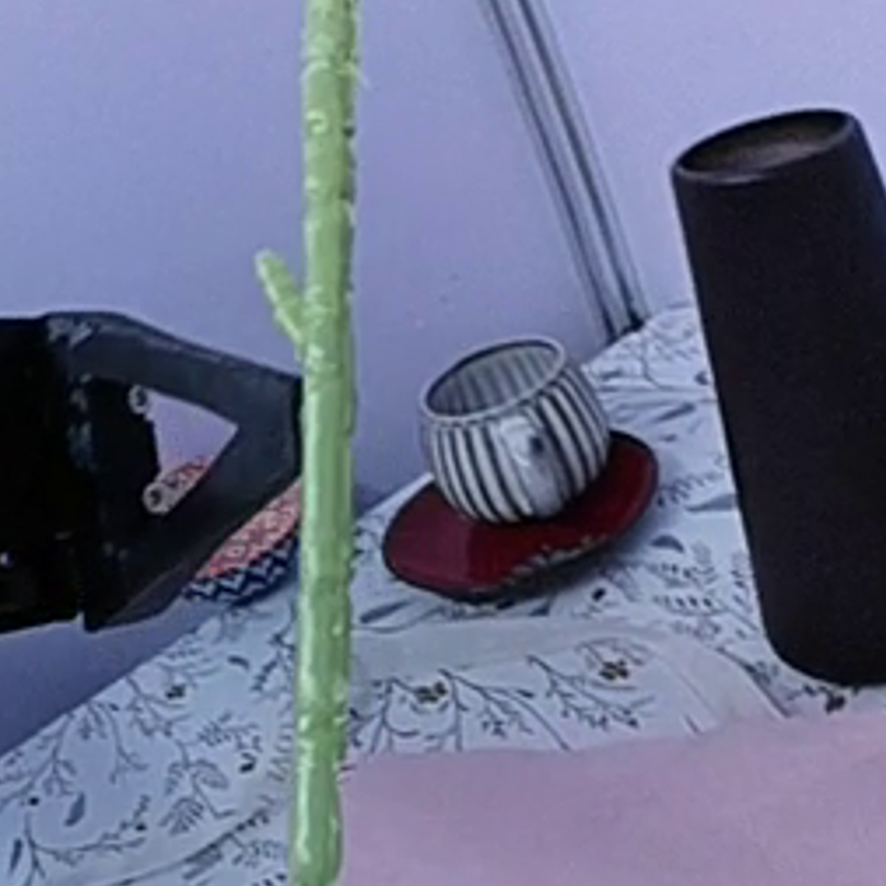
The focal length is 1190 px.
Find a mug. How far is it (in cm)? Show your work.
Position in the image: (516, 432)
Endpoints: (432, 475), (595, 393)
Size in the image = √((595 − 432)² + (475 − 393)²) = 182 px
Real size ≈ 9.7 cm
Depth = focal length × real size / size in the image = 1190 × 9.7 / 182 = 63.4 cm
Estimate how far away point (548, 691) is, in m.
0.527
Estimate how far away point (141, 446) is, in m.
0.240
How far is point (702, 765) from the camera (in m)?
0.440
